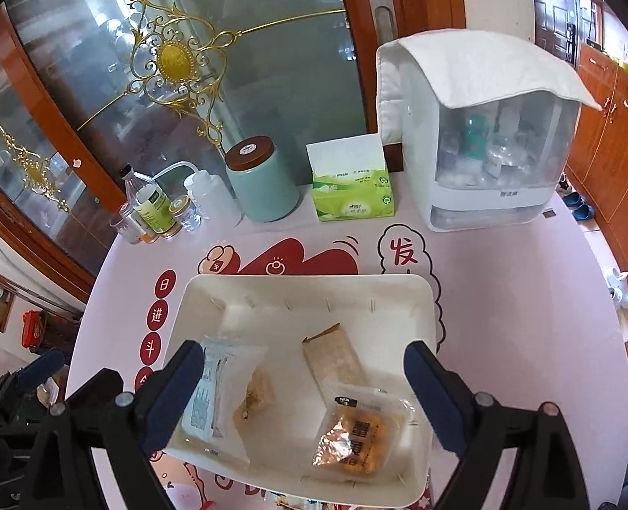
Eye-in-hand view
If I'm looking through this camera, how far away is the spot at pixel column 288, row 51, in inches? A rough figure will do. 14 inches
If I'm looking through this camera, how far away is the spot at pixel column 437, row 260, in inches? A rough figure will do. 15 inches
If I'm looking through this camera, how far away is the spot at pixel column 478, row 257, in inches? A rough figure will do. 14 inches
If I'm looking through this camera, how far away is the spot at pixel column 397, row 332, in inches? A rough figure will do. 13 inches
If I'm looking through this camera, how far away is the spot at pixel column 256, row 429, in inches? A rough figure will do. 11 inches
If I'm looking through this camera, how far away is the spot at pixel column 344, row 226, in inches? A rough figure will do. 18 inches
